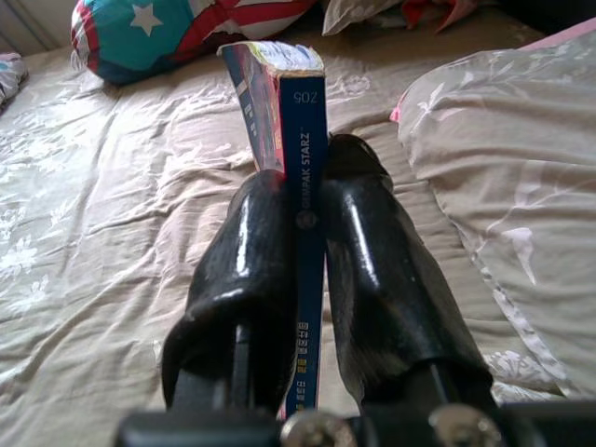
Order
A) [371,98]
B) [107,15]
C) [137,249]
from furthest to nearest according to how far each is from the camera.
[107,15]
[371,98]
[137,249]

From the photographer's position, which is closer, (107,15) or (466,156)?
(466,156)

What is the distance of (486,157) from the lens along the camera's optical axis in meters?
0.40

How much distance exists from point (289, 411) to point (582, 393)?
0.27 m

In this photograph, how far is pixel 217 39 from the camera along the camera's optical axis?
36.29 inches

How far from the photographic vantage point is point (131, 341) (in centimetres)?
45.4

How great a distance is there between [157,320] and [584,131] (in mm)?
526

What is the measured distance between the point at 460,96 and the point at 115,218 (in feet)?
1.82

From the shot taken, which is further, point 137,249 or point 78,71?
point 78,71

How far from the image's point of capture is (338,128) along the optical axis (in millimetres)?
643

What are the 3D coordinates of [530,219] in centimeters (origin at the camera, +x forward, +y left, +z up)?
(34.6, -22.1, 0.2)

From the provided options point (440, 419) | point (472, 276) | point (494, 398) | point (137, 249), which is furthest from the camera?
point (137, 249)

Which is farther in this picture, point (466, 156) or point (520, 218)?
point (466, 156)

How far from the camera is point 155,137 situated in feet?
2.49

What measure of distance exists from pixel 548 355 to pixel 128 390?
1.374ft

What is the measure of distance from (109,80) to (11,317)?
651 millimetres

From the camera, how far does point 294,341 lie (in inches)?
2.98

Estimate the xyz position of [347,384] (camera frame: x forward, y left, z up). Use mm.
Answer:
(84, -12, -37)

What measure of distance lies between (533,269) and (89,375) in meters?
0.49

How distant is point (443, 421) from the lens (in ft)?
0.18

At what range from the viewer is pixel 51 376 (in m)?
0.44

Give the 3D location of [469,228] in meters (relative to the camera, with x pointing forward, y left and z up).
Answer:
(0.409, -0.193, -0.008)

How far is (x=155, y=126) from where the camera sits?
0.79 meters
